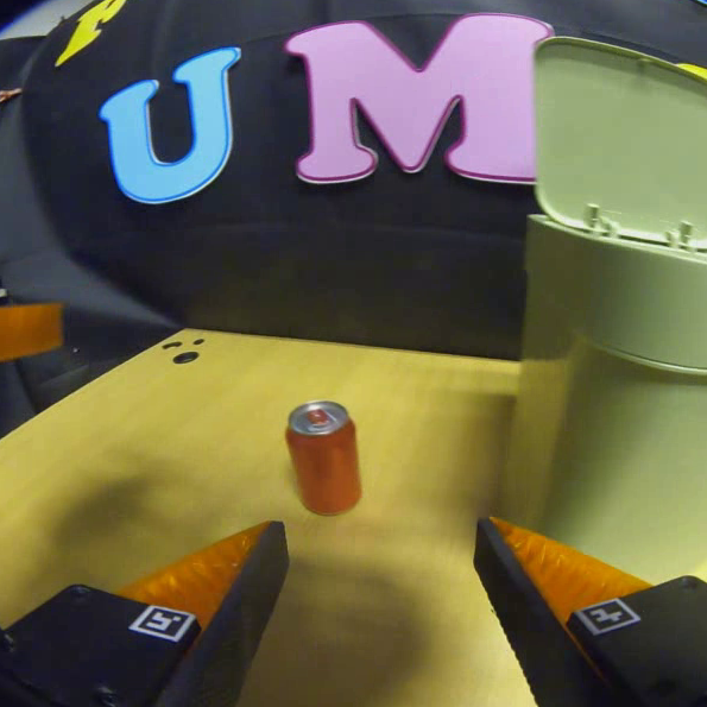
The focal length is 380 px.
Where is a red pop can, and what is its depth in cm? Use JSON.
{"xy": [324, 458], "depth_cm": 32.6}
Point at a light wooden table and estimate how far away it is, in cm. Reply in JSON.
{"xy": [149, 439], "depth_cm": 47.3}
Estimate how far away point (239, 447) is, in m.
0.467
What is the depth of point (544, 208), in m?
0.257
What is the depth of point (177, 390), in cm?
60.5
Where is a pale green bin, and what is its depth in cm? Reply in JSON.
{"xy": [683, 425], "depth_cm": 12.3}
